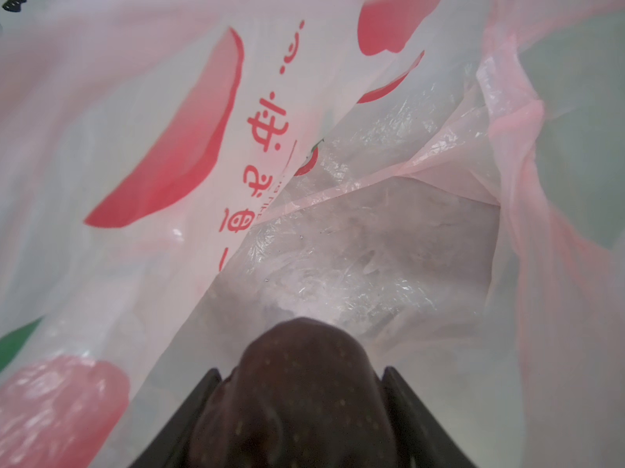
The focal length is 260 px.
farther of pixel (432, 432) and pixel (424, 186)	pixel (424, 186)
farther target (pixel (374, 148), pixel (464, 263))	pixel (374, 148)
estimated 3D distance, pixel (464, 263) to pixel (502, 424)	10.6cm
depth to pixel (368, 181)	24.8cm
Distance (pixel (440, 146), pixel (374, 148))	5.7cm
